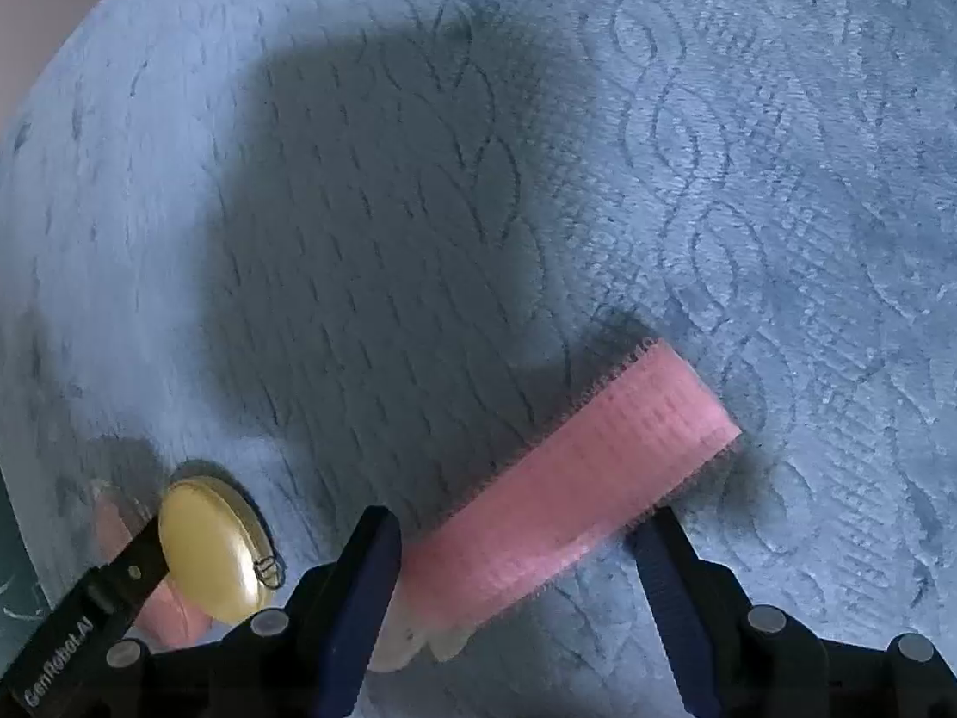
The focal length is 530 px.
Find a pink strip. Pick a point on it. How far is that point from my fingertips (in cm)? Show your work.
Where the fingertips would meet: pixel (524, 526), depth ~ 12.9 cm
Pink strip: pixel (652, 426), depth ~ 10.0 cm
Ahead = object depth - fingertip depth = 10.0 - 12.9 = -2.9 cm
Right of the fingertips ~ 2.5 cm
Down from the fingertips ~ -2.8 cm
Straight-line distance = sqrt(ahead**2 + right**2 + down**2) = sqrt((-2.9)**2 + 2.5**2 + (-2.8)**2) = 4.7 cm
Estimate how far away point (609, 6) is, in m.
0.098
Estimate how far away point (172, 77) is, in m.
0.135
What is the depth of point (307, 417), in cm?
13.5
